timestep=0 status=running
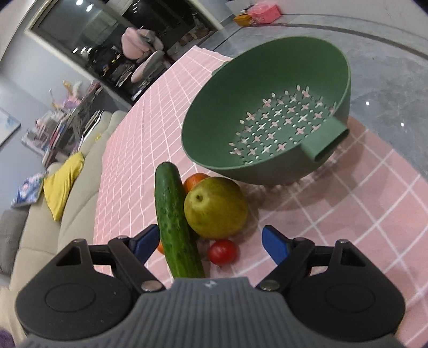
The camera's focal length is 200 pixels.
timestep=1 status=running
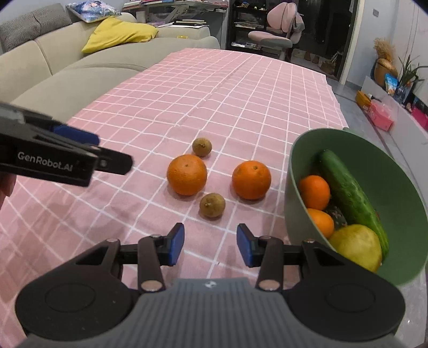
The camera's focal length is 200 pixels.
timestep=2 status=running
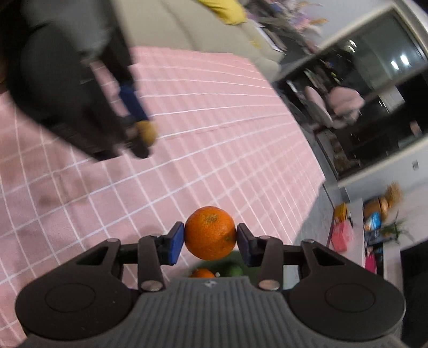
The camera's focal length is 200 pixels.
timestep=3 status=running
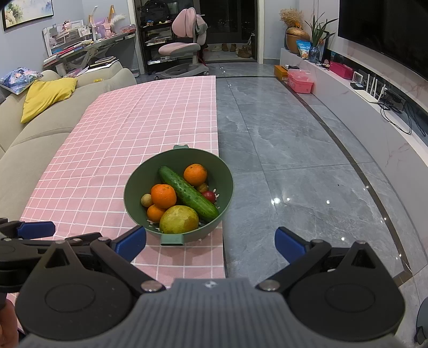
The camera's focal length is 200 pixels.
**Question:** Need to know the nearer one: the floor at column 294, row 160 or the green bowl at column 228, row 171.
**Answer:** the green bowl

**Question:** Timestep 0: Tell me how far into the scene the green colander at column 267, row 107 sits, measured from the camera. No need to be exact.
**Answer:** around 29 cm

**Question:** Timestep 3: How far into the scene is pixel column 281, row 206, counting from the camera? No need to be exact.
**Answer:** around 94 cm

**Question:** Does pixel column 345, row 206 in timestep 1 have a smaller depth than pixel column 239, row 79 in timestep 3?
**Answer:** yes

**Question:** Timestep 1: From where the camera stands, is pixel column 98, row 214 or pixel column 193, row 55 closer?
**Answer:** pixel column 98, row 214

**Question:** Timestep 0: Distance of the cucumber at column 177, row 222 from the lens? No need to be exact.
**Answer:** around 22 cm

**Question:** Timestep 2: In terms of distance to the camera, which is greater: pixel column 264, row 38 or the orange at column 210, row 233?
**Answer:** pixel column 264, row 38

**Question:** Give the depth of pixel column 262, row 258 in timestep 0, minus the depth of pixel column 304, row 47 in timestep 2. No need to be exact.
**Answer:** -167 cm

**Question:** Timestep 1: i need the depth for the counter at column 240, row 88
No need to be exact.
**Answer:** around 49 cm

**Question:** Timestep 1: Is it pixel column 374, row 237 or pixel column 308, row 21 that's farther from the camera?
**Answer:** pixel column 308, row 21

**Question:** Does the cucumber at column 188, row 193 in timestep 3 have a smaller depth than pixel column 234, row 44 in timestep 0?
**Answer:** yes

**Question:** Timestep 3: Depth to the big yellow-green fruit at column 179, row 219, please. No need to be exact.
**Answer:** around 34 cm

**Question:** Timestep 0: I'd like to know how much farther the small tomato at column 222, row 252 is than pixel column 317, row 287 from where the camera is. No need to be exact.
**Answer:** around 15 cm

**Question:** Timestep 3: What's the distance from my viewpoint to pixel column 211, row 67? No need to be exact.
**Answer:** around 264 cm

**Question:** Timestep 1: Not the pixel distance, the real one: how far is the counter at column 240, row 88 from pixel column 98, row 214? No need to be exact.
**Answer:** around 45 cm

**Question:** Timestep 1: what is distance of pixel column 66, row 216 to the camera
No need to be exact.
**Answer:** around 22 cm

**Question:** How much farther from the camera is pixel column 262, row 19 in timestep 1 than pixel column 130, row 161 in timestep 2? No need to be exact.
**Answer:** 170 cm

